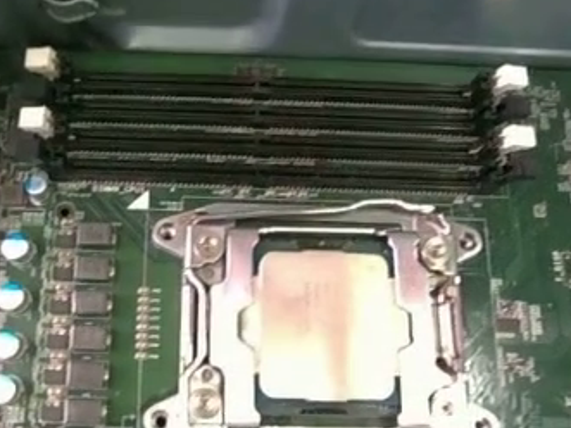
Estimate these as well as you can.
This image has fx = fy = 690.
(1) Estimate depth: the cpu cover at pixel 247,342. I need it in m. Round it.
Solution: 0.20 meters
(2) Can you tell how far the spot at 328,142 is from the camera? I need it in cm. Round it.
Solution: 22 centimeters
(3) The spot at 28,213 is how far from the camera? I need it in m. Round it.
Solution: 0.20 meters
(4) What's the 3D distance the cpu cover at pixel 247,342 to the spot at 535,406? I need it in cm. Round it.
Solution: 9 centimeters
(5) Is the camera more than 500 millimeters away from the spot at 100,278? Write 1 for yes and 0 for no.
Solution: 0
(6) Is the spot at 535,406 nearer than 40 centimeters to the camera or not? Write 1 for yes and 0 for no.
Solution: 1
